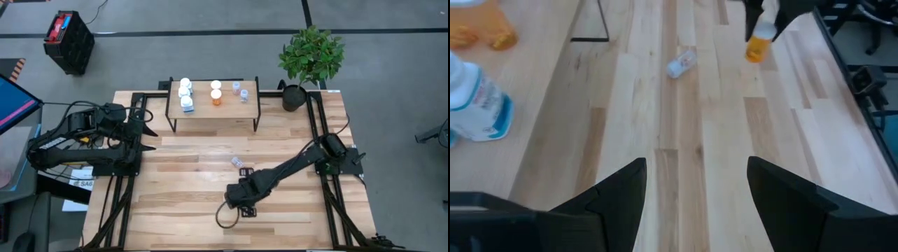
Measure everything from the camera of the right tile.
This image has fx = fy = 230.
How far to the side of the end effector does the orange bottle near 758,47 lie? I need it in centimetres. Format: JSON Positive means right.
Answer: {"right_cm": 15.6}
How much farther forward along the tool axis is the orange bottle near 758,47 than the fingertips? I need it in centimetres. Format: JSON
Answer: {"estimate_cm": 39.4}
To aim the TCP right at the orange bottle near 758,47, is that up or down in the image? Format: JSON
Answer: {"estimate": "up"}
